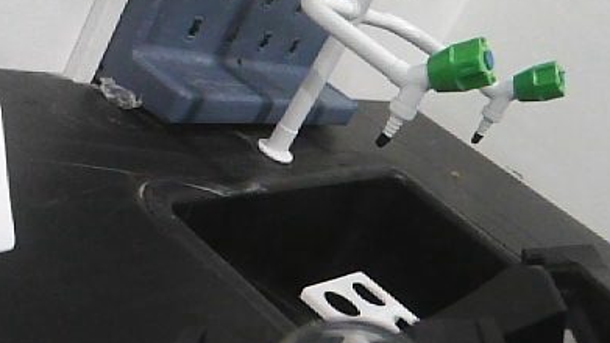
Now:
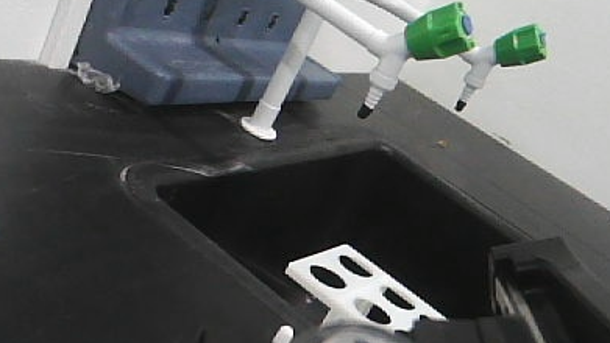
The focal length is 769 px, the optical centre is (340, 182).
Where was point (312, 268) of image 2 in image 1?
[326, 294]
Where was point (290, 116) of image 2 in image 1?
[307, 140]
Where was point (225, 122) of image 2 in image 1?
[242, 143]
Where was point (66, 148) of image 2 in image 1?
[86, 162]
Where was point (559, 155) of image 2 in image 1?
[573, 192]
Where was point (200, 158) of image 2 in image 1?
[217, 177]
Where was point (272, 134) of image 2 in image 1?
[288, 157]
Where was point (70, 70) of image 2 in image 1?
[94, 85]
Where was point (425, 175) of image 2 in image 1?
[438, 205]
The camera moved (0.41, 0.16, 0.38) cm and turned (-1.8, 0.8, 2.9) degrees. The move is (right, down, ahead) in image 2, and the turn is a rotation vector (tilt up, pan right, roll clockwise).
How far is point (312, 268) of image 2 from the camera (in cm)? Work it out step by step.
Match in image 1: (326, 294)
Lens distortion: small
With the camera's turn undone = (326, 294) rotated by (1.8, -0.8, -2.9) degrees = (320, 270)
Disparity in x = 320 − 312 = 8 px, too small to triangulate
Depth by eye ≈ 45.3 cm
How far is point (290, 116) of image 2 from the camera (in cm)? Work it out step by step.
Match in image 1: (307, 140)
Lens distortion: small
With the camera's turn undone = (307, 140) rotated by (1.8, -0.8, -2.9) degrees = (293, 118)
Disparity in x = 293 − 290 = 3 px, too small to triangulate
Depth by eye ≈ 98.6 cm
